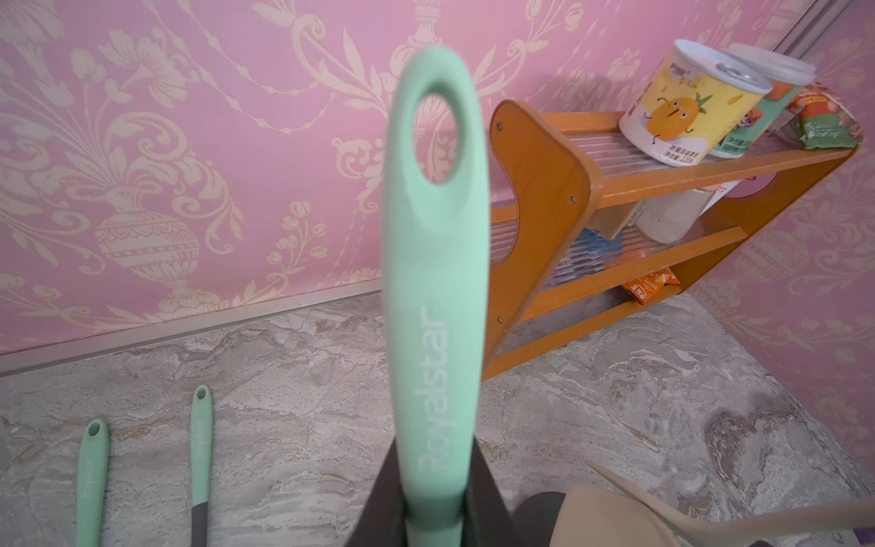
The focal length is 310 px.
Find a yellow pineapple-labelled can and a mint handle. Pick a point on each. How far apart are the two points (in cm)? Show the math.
Yellow pineapple-labelled can: pixel (703, 90), depth ≈ 21.9 cm
Mint handle: pixel (95, 439), depth ≈ 29.4 cm
Gap across the image ≈ 58.6 cm
Depth gap = 29.4 − 21.9 = 7.5 cm
Distance = √(gap across the image² + depth gap²) = √(58.6² + 7.5²) = 59.1 cm
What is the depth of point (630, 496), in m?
0.23
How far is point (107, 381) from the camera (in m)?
0.33
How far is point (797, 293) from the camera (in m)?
0.53
